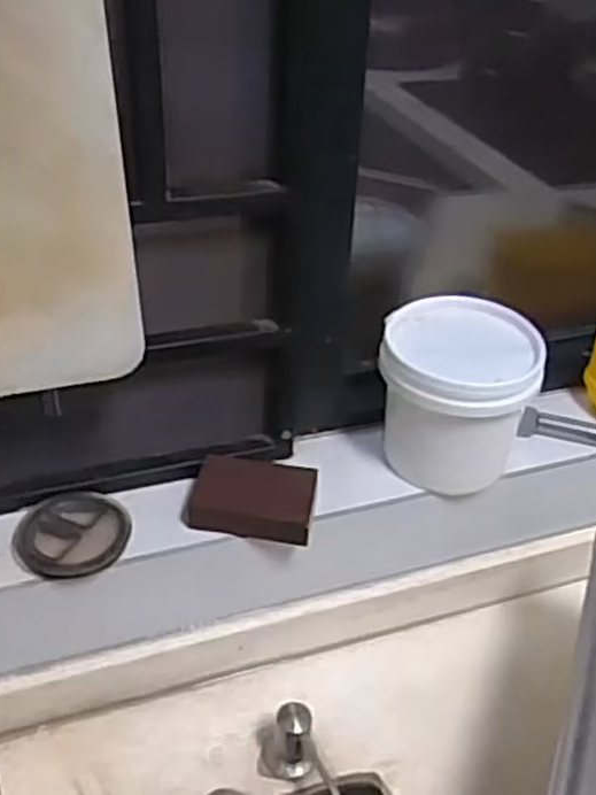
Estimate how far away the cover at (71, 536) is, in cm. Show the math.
Edge pixels: (12, 535), (131, 535)
Actual size: about 8.9 cm
Size in pixels = 131 - 12 = 119 px
Focal length: about 860 px
Distance = focal length * actual size / size in pixels = 860 * 8.9 / 119 = 64.3 cm
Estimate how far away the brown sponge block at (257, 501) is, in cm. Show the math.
Edge pixels: (189, 490), (313, 509)
Actual size: about 9.9 cm
Size in pixels = sqrt((313 - 189)^2 + (509 - 490)^2) = 125 px
Distance = focal length * actual size / size in pixels = 860 * 9.9 / 125 = 68.1 cm
